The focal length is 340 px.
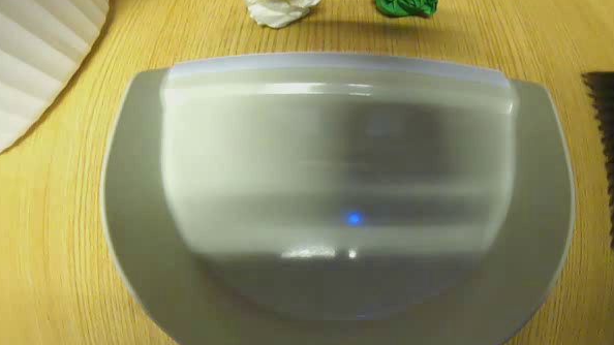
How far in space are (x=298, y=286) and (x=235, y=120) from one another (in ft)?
0.343

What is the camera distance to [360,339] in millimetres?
125

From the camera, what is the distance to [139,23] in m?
0.234

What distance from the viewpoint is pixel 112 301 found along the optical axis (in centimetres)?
17.5

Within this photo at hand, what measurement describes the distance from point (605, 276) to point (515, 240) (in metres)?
0.139

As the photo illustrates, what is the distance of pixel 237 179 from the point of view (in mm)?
170

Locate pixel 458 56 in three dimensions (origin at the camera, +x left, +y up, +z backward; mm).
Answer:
(-110, 107, -218)

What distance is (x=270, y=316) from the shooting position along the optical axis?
141 millimetres

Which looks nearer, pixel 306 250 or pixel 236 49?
pixel 306 250

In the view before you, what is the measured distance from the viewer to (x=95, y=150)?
20.4 centimetres

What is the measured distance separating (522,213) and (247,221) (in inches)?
5.65

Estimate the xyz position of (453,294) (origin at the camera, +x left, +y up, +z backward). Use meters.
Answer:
(-0.072, -0.066, -0.138)

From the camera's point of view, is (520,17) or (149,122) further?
(520,17)

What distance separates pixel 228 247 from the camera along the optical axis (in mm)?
161

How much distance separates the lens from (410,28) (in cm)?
22.5

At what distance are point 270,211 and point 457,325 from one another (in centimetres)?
11.1

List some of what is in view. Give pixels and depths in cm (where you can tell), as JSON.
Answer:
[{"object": "wooden desktop", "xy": [8, 271]}, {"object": "grey dustpan", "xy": [340, 198], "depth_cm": 16.6}]

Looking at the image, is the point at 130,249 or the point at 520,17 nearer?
the point at 130,249
